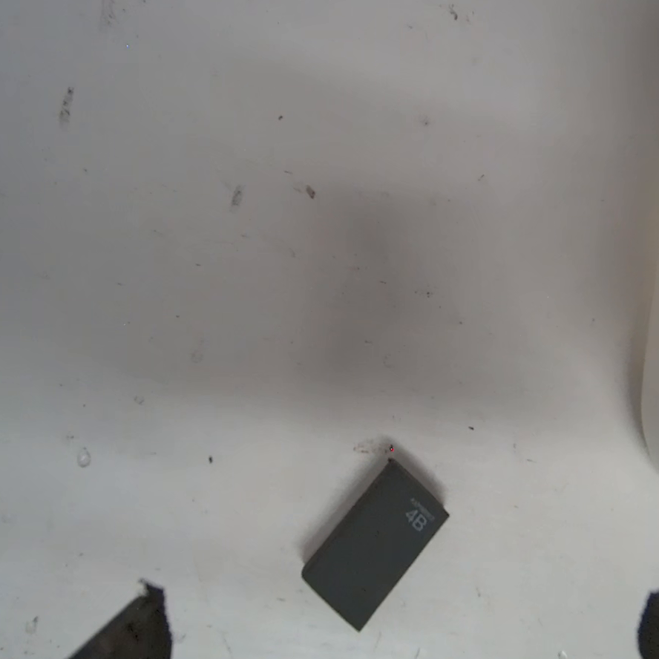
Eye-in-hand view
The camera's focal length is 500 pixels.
Input: open gripper how much for the black eraser?
Output: 27 mm
